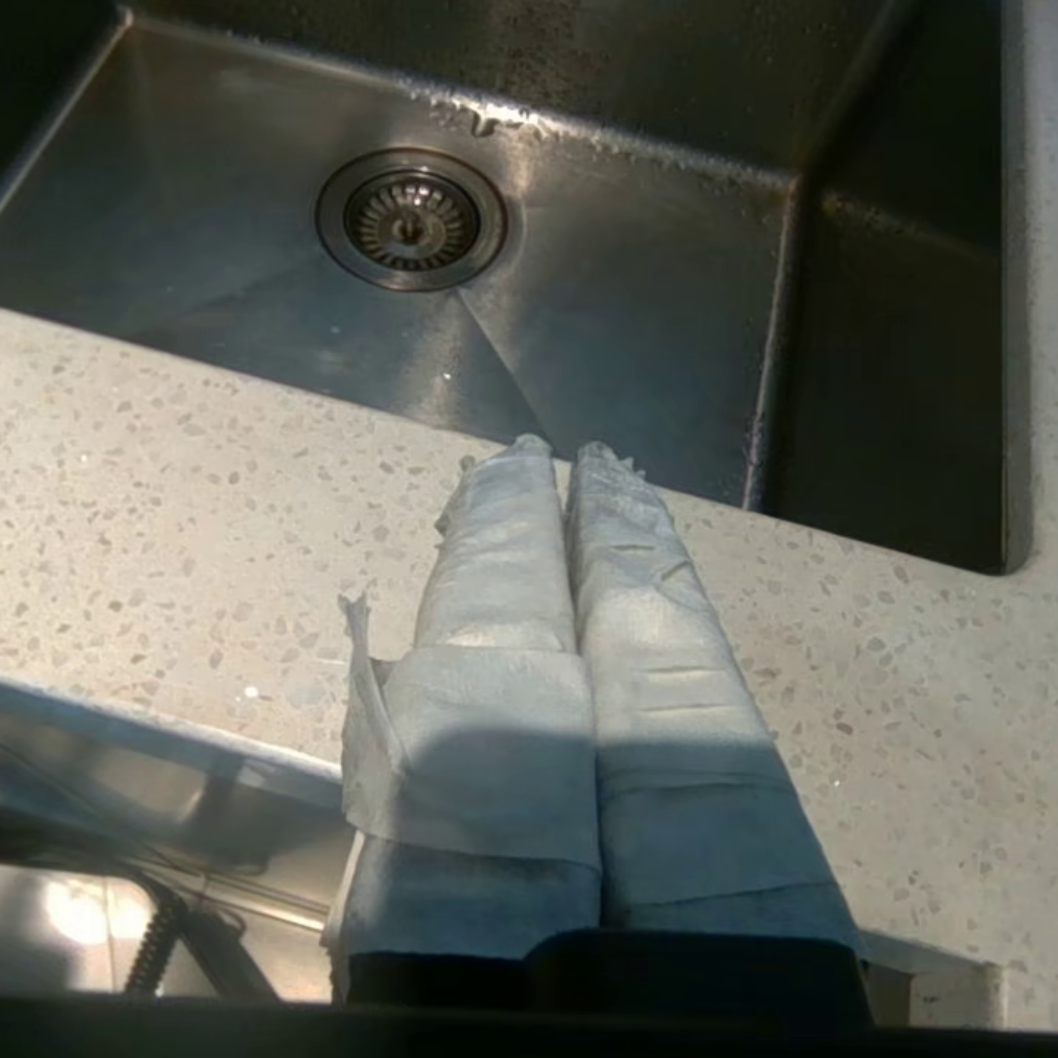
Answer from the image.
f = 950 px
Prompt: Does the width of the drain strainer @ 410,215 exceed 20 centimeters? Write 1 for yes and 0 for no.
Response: 0

